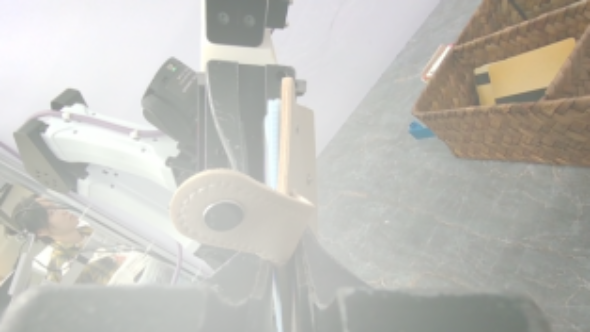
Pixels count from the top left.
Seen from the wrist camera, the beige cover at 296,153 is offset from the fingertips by 5 mm to the right.
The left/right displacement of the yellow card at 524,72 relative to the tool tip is 227 mm to the right.
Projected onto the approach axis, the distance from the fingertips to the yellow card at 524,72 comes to 204 mm.
